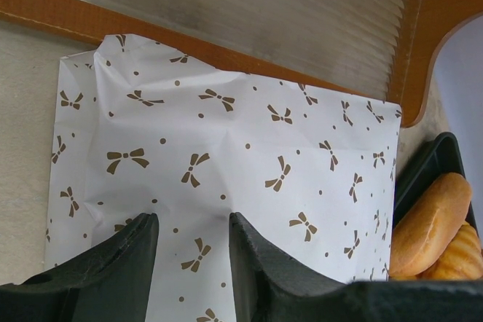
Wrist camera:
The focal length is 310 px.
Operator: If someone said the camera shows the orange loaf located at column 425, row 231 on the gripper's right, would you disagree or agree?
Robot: Agree.
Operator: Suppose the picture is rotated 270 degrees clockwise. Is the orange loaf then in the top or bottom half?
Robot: Top.
